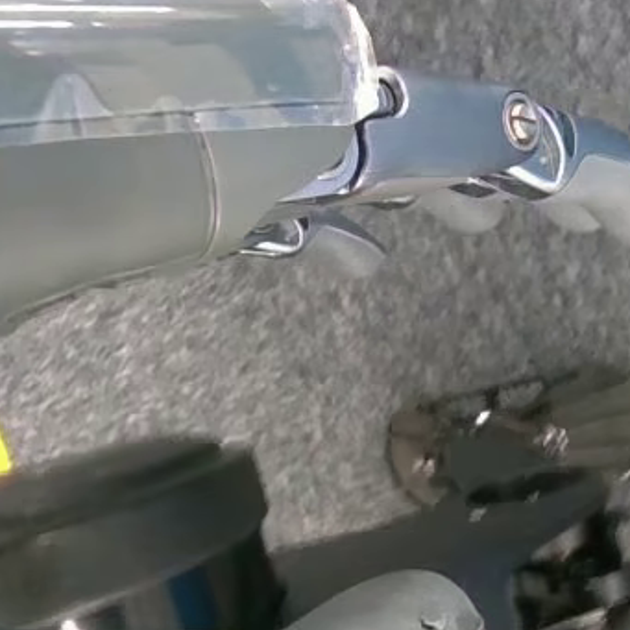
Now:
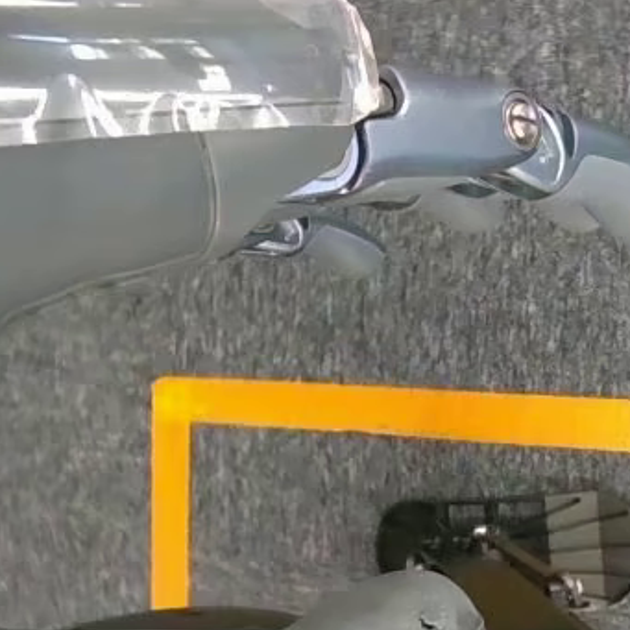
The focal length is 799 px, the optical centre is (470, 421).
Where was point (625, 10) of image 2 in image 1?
out of view
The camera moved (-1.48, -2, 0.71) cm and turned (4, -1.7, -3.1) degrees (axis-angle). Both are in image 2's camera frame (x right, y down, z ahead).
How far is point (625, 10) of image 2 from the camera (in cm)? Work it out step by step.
Match in image 1: out of view, so can't triangulate
Depth ≈ 20.7 cm
